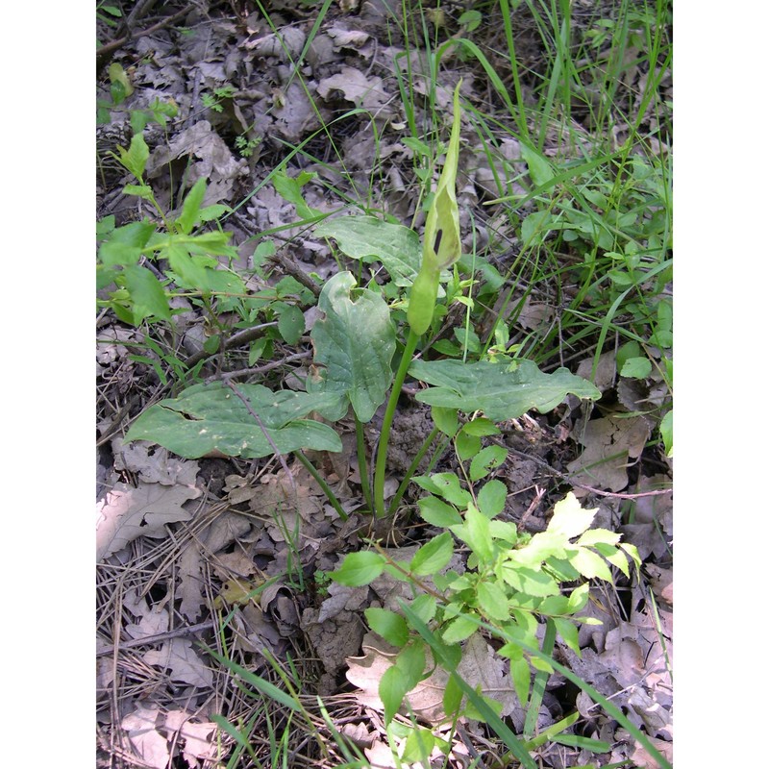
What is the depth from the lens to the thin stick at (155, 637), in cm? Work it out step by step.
Edges: (96, 653), (213, 624)
Physical size across the line of sight ≈ 8.7 cm
Size in the image = √((213 - 96)² + (653 - 624)²) = 121 px
Focal length ≈ 930 px
Depth = focal length × physical size / size in the image = 930 × 8.7 / 121 = 66.9 cm
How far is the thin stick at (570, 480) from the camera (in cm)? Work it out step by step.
Edges: (509, 453), (672, 493)
Physical size across the line of sight ≈ 13.3 cm
Size in the image = √((672 - 509)² + (493 - 453)²) = 168 px
Depth = focal length × physical size / size in the image = 930 × 13.3 / 168 = 73.6 cm
